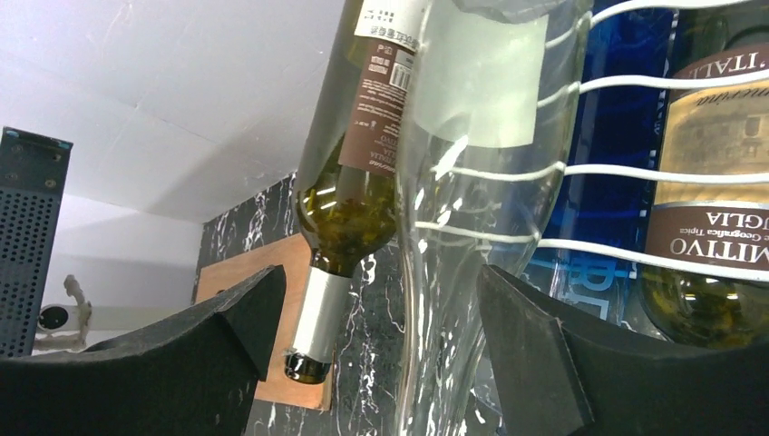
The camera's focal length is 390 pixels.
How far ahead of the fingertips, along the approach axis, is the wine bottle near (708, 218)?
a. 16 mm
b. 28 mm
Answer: b. 28 mm
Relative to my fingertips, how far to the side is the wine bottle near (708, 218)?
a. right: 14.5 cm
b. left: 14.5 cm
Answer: a. right: 14.5 cm
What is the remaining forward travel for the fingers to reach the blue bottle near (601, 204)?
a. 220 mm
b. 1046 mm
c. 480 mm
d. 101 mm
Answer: d. 101 mm
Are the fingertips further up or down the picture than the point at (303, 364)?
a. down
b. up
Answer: b. up
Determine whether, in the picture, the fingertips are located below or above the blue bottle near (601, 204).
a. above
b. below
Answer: b. below
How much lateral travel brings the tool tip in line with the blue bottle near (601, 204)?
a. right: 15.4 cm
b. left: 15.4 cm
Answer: a. right: 15.4 cm
